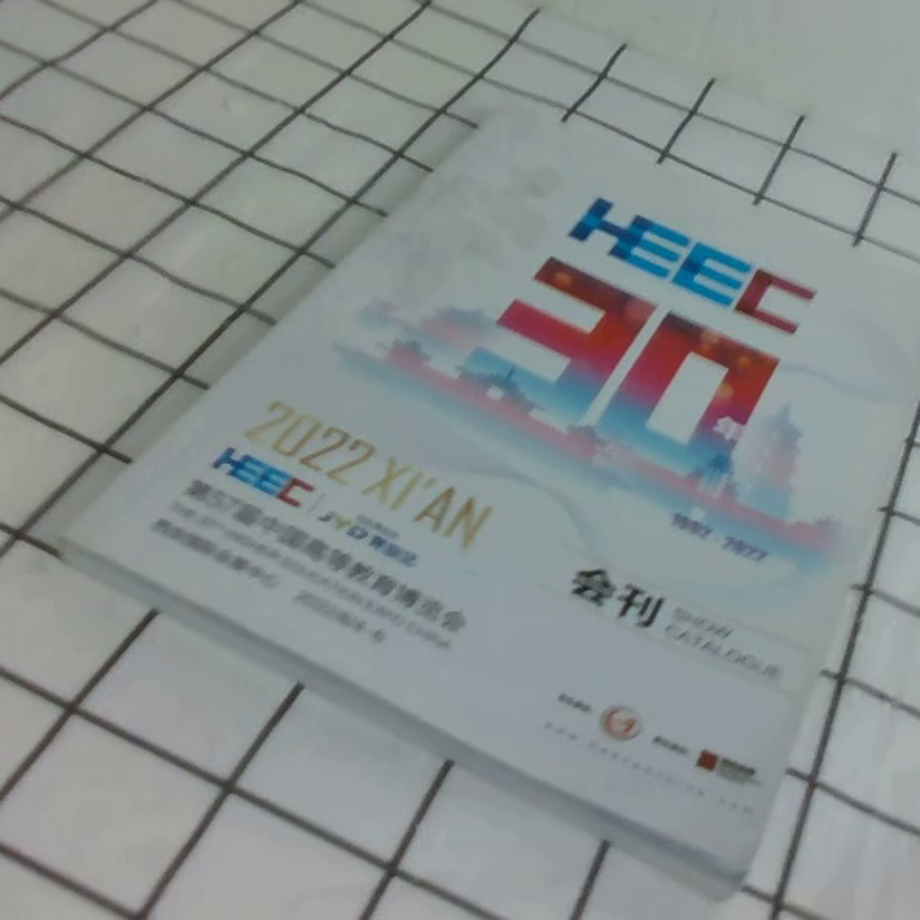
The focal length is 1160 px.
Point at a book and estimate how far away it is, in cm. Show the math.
Position in the image: (537, 493)
Edge pixels: (295, 310), (845, 595)
Span in pixels = √((845 - 295)² + (595 - 310)²) = 619 px
Actual span ≈ 21.7 cm
Depth = focal length × actual span / span in pixels = 1160 × 21.7 / 619 = 40.7 cm
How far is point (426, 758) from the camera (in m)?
0.335
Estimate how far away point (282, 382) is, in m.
0.398
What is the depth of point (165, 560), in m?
0.344
